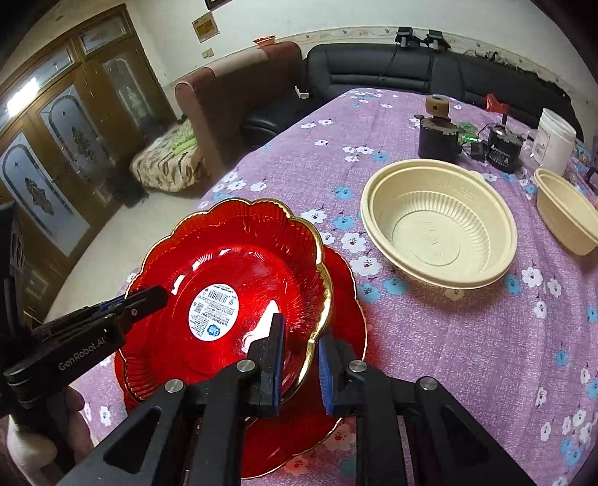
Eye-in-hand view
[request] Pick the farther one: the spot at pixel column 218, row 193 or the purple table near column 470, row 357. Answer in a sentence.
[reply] The spot at pixel column 218, row 193 is the more distant one.
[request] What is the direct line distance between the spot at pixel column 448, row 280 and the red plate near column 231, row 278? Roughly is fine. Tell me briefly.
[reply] Roughly 15 cm in a straight line.
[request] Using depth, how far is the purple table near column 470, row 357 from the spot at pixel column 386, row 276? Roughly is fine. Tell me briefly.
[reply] Close to 10 cm.
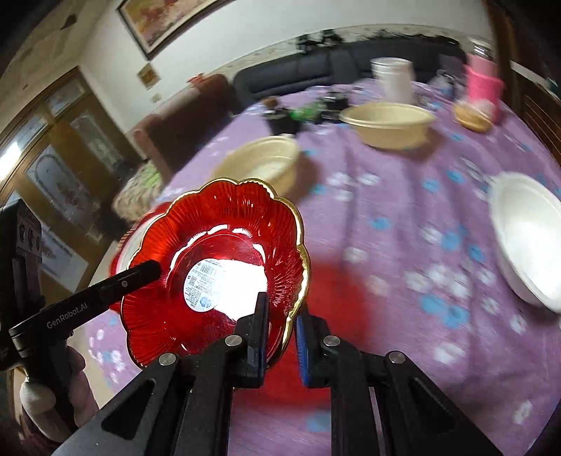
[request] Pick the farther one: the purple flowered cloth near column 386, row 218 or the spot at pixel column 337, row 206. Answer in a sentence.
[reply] The spot at pixel column 337, row 206 is the more distant one.
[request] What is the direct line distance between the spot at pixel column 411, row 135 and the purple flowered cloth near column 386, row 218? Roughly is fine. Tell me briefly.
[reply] Roughly 14 cm in a straight line.
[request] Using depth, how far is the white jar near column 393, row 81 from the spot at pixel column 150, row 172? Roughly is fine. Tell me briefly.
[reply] Close to 224 cm.
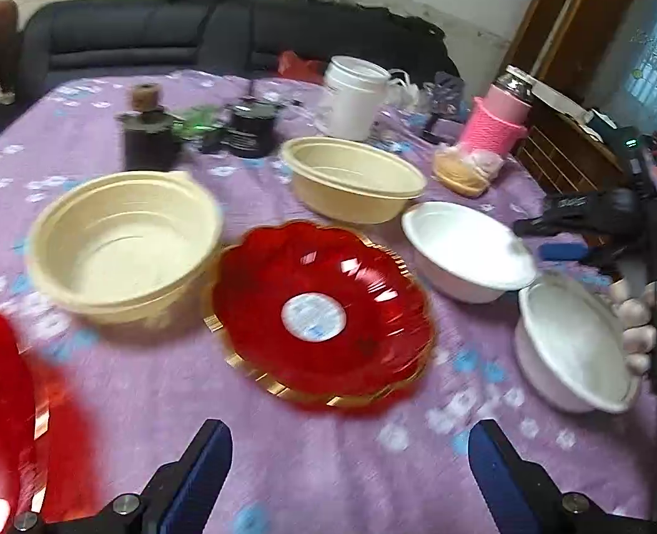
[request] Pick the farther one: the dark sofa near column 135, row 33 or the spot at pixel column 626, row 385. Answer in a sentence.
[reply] The dark sofa near column 135, row 33 is the more distant one.
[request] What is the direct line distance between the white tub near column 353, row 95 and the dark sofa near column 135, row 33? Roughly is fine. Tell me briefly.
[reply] Roughly 115 cm in a straight line.
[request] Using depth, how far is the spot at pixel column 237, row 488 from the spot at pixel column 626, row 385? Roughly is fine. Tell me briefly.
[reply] Close to 33 cm.
